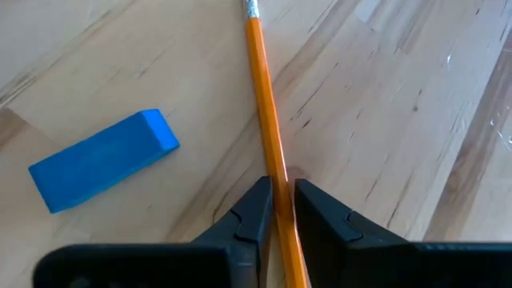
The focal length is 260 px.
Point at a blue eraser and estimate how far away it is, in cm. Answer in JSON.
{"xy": [93, 164], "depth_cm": 8.5}
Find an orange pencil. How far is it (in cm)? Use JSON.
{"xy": [285, 212], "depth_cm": 9.7}
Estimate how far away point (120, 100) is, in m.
0.10
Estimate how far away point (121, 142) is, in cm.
8.7
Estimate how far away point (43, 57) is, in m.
0.10
